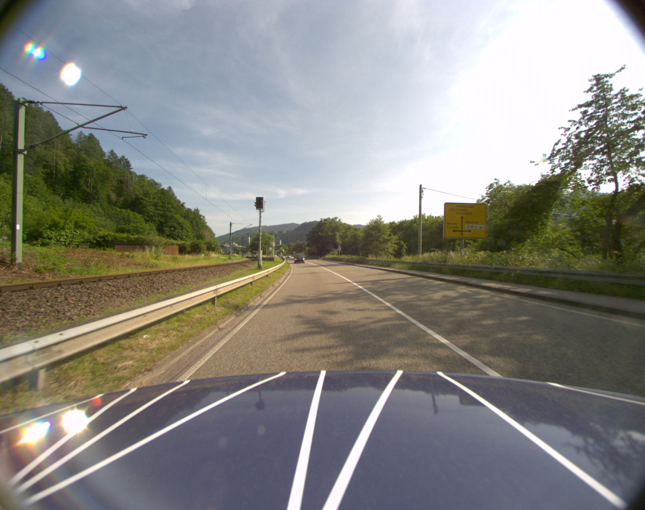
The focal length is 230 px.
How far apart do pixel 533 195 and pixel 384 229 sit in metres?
17.3

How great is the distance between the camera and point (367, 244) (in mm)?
33851

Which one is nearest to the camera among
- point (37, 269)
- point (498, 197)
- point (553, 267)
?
point (553, 267)

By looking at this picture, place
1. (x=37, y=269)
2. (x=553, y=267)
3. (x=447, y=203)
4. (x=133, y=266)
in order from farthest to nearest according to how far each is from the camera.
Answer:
(x=133, y=266)
(x=447, y=203)
(x=37, y=269)
(x=553, y=267)

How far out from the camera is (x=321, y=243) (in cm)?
7194

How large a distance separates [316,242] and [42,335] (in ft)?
234

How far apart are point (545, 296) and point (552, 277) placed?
2.02m

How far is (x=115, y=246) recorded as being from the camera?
3484 cm

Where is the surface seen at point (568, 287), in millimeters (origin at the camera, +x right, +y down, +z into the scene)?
(7691, 943, 7104)

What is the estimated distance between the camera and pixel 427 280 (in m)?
11.8

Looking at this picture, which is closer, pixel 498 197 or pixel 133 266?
pixel 133 266

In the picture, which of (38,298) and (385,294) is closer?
(38,298)

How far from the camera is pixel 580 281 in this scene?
6.88 metres

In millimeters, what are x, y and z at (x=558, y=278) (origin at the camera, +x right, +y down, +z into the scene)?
(7751, 700, 7498)

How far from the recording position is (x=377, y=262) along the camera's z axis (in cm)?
2646

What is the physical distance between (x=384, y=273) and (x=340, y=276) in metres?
3.41

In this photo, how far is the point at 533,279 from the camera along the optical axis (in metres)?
8.35

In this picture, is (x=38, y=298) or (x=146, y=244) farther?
(x=146, y=244)

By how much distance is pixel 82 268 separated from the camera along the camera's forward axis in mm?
12368

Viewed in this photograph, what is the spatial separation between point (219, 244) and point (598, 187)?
6055cm

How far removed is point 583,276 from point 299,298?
9.15 meters

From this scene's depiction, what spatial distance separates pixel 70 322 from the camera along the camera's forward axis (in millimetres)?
5051

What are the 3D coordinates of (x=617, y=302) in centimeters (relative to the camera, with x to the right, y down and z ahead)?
(722, 111, 557)
